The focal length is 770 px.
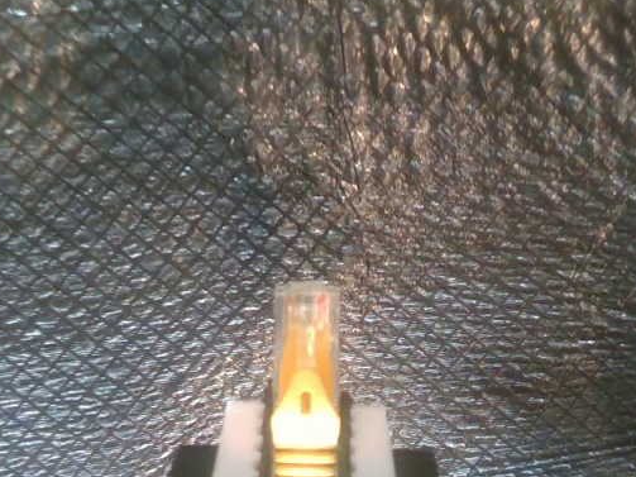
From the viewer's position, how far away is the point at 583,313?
1.121ft

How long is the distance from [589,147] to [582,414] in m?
0.118

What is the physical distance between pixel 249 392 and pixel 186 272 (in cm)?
5.8

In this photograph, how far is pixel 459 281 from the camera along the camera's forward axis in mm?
334

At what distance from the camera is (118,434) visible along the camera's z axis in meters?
0.322

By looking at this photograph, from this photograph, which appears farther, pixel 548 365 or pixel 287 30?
pixel 548 365

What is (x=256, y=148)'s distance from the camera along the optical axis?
0.318 m

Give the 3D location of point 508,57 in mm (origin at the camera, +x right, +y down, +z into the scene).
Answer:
(80, -75, 325)

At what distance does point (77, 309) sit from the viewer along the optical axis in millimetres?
316

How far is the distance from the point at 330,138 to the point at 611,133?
0.121 m

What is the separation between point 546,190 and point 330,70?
107 millimetres

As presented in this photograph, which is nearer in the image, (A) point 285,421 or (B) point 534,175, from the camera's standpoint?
(A) point 285,421

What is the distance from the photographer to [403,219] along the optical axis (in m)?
0.329

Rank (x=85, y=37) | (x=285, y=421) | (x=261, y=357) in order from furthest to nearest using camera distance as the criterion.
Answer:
(x=261, y=357)
(x=85, y=37)
(x=285, y=421)

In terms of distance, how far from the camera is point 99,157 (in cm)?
31.1

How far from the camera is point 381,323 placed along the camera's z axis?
33.2 cm

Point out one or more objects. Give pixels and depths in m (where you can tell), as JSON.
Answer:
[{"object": "clear plug", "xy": [306, 333]}, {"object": "mat", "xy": [90, 204], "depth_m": 0.313}]

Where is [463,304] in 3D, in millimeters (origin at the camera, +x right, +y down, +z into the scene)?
(63, 29, 335)
